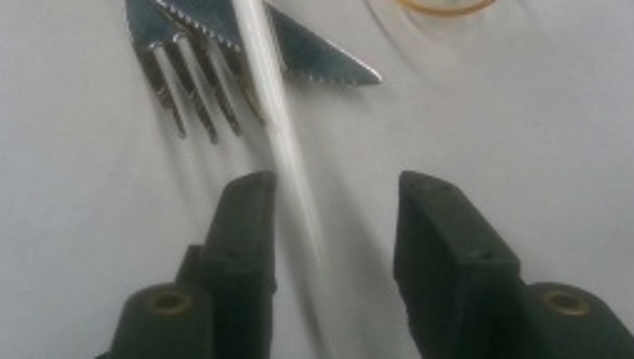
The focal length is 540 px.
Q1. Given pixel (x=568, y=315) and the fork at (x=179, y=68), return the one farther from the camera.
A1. The fork at (x=179, y=68).

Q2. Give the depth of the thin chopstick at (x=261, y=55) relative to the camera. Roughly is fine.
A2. 13 centimeters.

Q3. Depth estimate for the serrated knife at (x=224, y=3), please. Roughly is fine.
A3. 13 centimeters.

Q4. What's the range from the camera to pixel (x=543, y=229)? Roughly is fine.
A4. 13 centimeters.

